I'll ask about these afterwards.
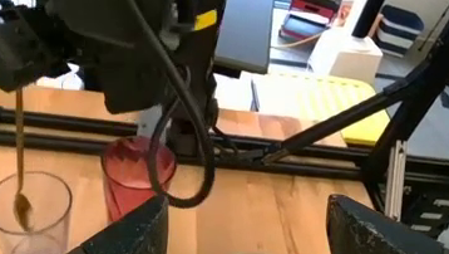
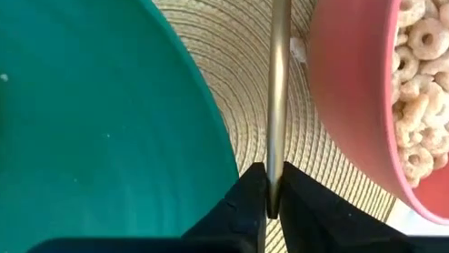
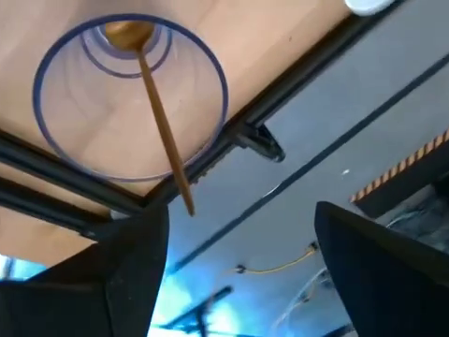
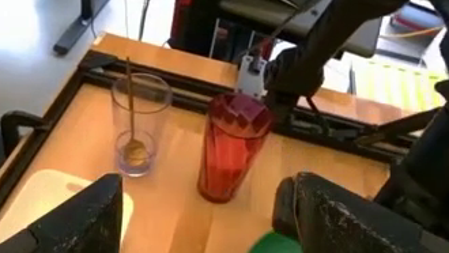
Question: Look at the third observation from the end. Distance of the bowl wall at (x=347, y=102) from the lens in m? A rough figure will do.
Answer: 0.10 metres

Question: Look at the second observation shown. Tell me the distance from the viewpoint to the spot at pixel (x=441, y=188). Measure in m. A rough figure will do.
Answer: 0.14 metres

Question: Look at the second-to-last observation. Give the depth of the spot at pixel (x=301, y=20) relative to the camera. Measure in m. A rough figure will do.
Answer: 0.29 metres

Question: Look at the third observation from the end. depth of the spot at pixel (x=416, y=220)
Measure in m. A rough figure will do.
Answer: 0.26 metres

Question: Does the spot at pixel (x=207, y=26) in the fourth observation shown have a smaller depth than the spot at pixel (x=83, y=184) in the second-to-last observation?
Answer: no

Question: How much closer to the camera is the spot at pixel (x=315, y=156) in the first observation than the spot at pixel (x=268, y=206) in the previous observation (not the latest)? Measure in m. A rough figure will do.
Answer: 1.11 metres

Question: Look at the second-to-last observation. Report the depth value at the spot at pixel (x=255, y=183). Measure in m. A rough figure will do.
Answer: 1.74 metres

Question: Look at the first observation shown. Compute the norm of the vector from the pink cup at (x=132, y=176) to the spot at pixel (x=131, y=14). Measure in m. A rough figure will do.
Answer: 0.31 metres

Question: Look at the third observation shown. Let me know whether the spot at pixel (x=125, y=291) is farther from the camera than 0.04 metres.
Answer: yes

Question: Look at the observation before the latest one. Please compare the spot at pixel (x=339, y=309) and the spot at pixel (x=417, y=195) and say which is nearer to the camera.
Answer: the spot at pixel (x=417, y=195)

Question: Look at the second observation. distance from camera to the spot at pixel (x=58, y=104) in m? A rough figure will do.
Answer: 0.10 metres

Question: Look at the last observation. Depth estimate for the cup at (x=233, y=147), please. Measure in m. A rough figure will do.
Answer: 0.58 metres

